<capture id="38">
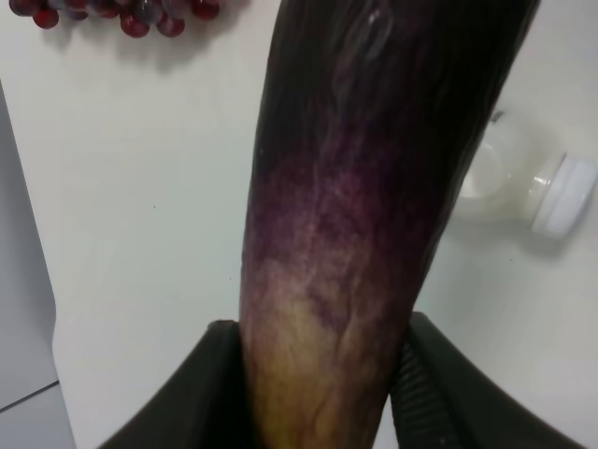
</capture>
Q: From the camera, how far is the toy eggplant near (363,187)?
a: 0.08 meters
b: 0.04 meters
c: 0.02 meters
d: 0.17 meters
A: a
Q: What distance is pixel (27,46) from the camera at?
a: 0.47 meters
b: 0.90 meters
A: a
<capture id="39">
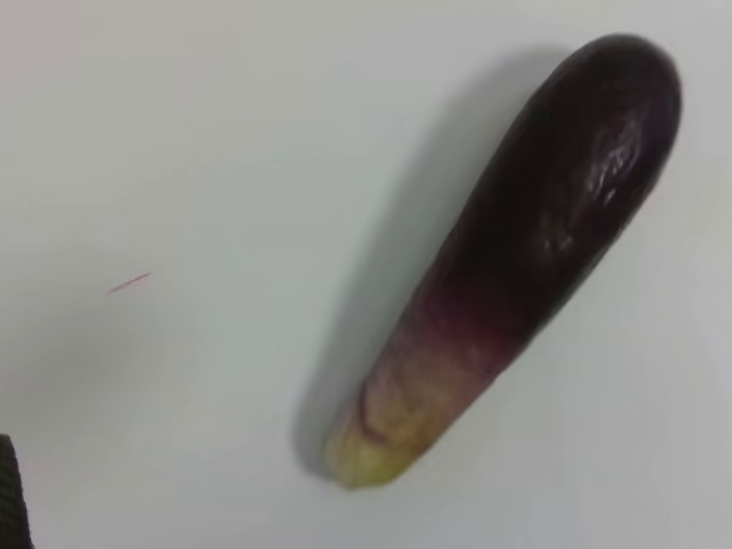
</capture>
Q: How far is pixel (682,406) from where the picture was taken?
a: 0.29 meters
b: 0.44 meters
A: a
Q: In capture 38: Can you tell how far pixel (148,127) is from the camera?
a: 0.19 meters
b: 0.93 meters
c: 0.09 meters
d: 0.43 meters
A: d
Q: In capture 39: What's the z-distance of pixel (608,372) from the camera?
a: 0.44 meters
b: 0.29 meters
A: b
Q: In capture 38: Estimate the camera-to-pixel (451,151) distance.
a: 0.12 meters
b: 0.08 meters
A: b
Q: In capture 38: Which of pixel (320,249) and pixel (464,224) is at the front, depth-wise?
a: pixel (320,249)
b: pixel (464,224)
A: a
